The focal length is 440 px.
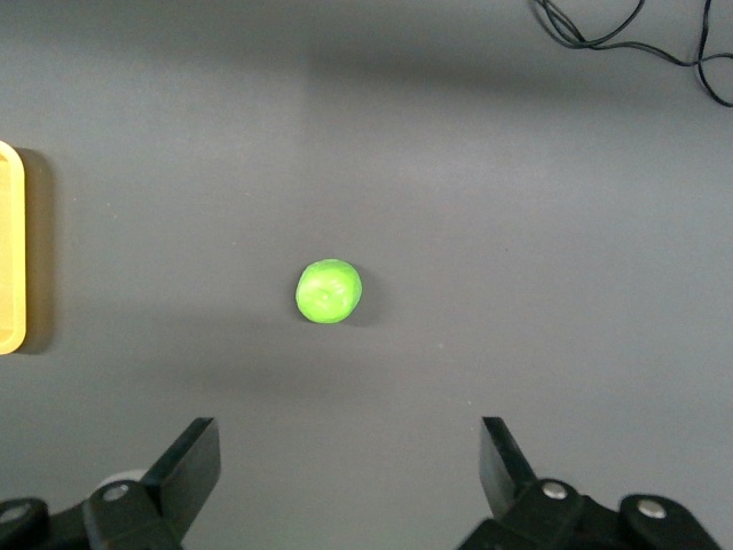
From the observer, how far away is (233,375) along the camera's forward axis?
0.58 m

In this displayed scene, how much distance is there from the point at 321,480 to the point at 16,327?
0.43 metres

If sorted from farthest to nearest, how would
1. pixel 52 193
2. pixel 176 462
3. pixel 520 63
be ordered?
pixel 52 193
pixel 520 63
pixel 176 462

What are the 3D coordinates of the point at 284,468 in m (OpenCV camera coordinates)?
(-0.115, 0.258, 0.596)

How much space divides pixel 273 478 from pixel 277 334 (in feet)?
0.67

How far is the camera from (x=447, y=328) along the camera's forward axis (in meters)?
0.56

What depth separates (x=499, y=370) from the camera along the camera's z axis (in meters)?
0.57

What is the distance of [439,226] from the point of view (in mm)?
543

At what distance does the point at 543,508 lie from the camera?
0.10 meters

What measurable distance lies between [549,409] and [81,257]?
2.076 feet

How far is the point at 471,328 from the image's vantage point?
0.56 meters

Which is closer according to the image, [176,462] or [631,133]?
[176,462]

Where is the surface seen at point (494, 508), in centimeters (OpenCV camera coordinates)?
(3.7, 6.8, 13.0)

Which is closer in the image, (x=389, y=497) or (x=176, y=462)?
(x=176, y=462)

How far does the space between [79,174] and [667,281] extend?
0.74 meters

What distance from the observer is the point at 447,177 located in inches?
21.05

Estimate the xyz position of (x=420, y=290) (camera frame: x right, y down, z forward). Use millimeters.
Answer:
(64, 17, 556)

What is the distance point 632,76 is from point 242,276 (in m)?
0.53

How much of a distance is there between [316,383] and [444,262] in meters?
0.23

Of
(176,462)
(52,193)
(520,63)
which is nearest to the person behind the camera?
(176,462)

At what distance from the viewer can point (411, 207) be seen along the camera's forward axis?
0.54 m

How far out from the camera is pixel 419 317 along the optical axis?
56.1cm

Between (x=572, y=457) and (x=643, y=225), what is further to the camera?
(x=572, y=457)
